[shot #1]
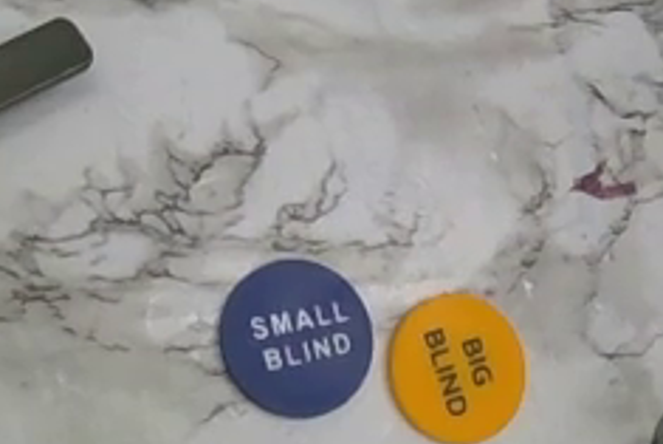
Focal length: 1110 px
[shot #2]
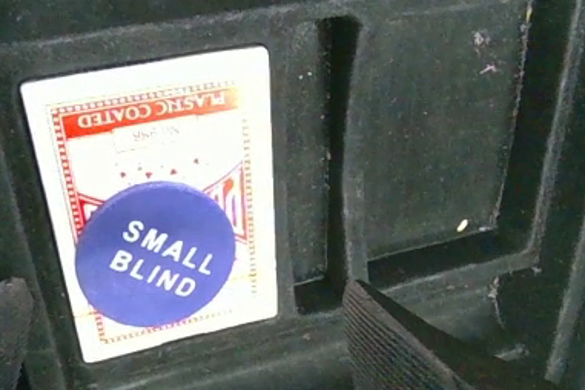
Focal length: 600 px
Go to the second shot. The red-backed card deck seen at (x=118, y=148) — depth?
16.1cm
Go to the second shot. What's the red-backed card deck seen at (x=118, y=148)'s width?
6.5cm
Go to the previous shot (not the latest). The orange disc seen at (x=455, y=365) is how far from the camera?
35.6cm
